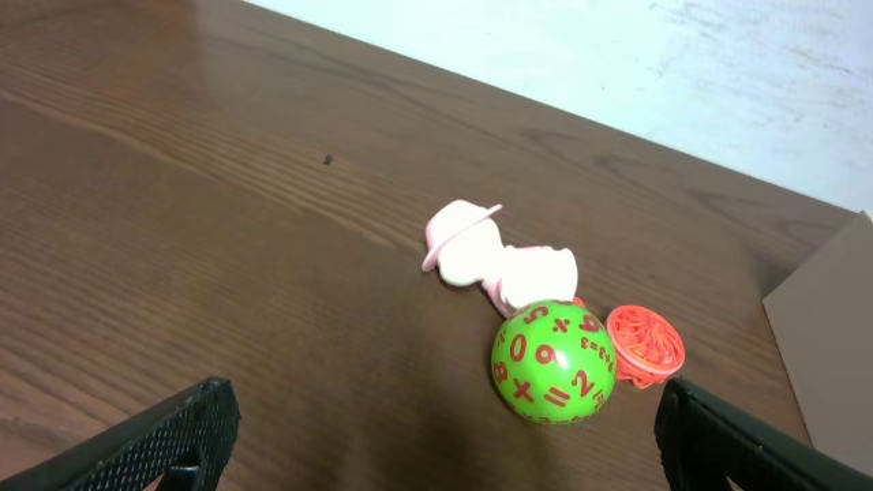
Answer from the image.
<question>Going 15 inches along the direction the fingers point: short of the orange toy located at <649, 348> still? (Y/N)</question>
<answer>N</answer>
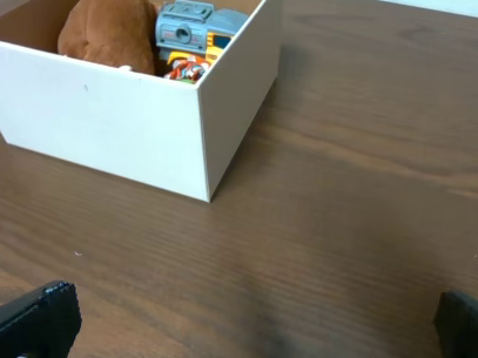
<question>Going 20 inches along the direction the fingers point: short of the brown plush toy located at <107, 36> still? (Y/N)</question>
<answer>N</answer>
